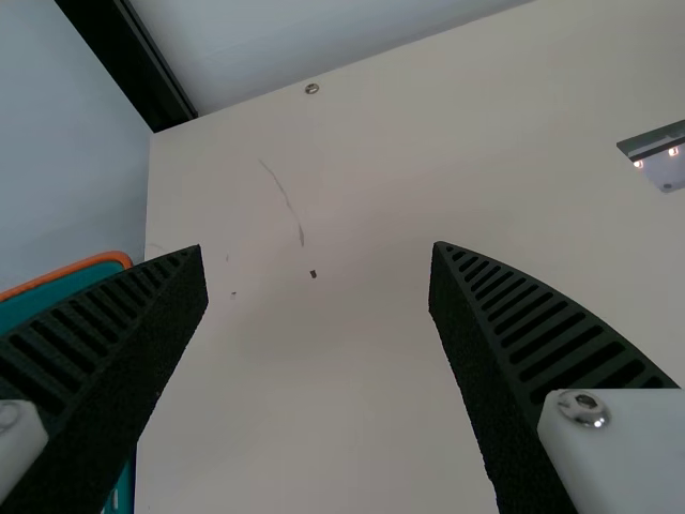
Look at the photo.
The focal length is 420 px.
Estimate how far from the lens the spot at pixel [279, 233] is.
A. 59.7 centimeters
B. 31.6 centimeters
B
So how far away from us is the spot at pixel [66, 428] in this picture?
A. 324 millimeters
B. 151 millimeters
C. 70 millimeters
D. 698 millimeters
C
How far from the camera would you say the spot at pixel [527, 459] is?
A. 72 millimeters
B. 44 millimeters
A
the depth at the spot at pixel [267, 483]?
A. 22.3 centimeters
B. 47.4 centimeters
A
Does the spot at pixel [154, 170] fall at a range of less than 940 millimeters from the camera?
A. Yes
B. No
A
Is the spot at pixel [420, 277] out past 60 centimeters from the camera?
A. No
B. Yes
A
